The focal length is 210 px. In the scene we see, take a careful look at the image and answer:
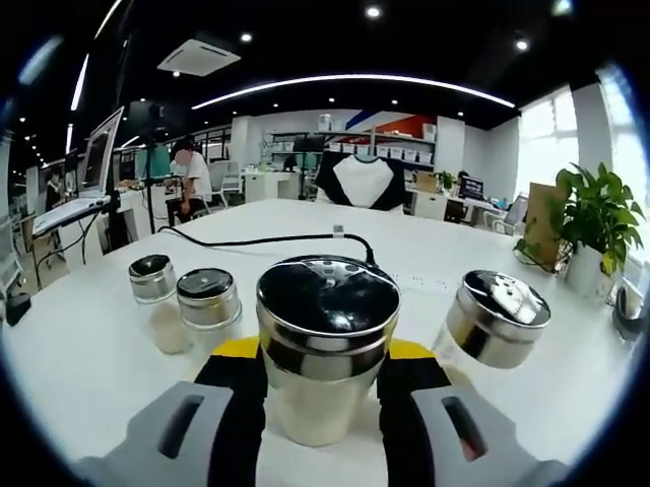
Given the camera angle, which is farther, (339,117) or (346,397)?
(339,117)

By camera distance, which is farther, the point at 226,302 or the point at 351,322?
the point at 226,302

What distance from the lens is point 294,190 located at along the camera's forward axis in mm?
3976

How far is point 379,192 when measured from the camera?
3.449 feet

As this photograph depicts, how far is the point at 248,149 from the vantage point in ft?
18.376

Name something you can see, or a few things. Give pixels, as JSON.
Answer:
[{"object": "steel-capped glass seasoning bottle", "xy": [325, 345]}]

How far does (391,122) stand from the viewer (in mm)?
4359

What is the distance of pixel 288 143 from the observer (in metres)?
5.045

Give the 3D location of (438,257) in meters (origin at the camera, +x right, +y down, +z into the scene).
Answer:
(0.256, 0.032, 0.428)

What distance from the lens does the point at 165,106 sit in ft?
3.704

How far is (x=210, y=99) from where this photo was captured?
3510 mm

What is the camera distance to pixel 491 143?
3.361 metres

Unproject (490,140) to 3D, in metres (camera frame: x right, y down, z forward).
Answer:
(3.839, -2.356, 3.376)

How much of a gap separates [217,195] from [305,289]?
2569 mm

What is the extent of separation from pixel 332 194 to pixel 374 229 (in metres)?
0.523

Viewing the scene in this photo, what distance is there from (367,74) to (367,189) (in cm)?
284.1

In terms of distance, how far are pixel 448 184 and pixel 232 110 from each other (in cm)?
584.2
